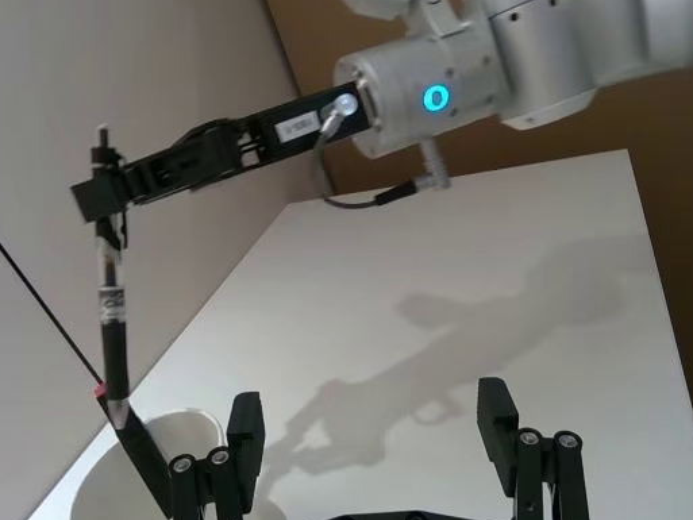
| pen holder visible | True |
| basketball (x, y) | Not in frame |
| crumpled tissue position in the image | Not in this picture |
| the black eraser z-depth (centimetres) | Not in view |
